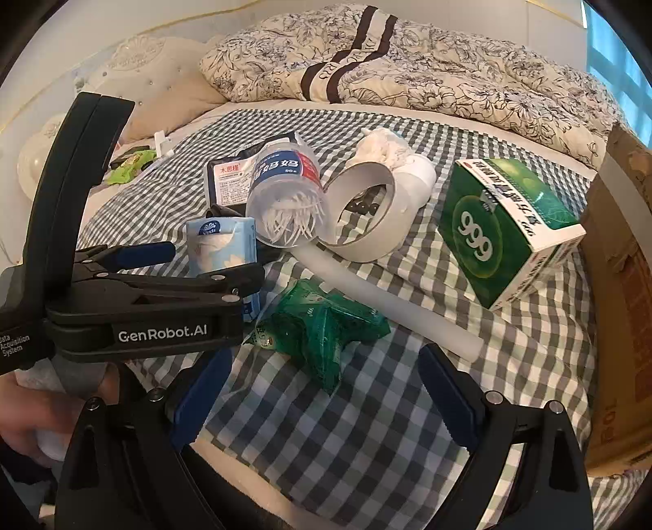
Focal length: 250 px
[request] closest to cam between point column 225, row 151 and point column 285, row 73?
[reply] Pretty sure it's point column 225, row 151.
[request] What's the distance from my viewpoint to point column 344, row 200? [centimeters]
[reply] I'd estimate 23.5cm.
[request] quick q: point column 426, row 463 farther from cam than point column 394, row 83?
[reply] no
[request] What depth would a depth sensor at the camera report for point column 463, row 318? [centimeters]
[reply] 15.4cm from the camera.
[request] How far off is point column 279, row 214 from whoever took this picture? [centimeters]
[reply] 17.6cm or so.
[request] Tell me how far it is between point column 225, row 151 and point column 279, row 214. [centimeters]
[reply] Just about 32.9cm.
